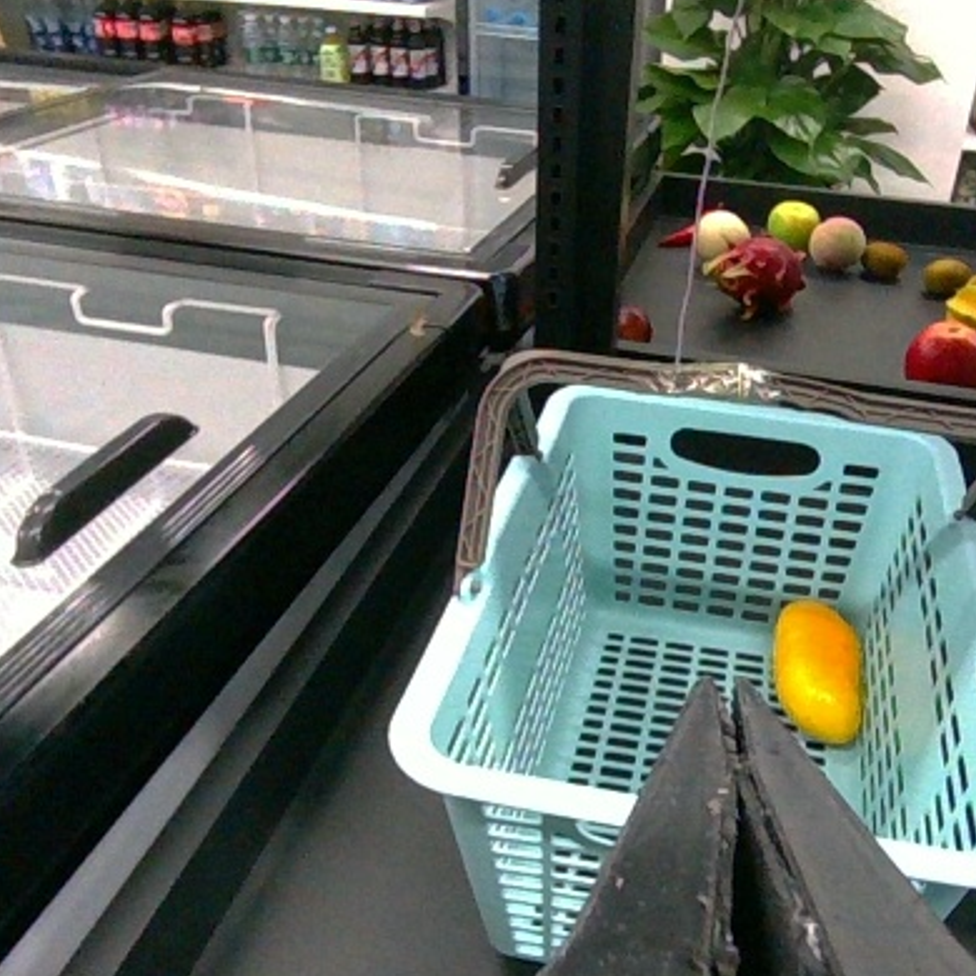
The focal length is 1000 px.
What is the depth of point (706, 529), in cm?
75.9
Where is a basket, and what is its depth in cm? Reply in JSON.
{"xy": [932, 779], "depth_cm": 52.0}
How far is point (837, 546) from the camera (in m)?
0.750
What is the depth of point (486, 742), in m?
0.524
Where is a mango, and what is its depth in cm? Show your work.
Position in the image: (819, 669)
Opposite edges: (772, 673), (862, 673)
Size in the image = 862 - 772 = 90 px
True size ~ 6.3 cm
Distance from the camera = focal length * true size / size in the image = 1000 * 6.3 / 90 = 70.0 cm
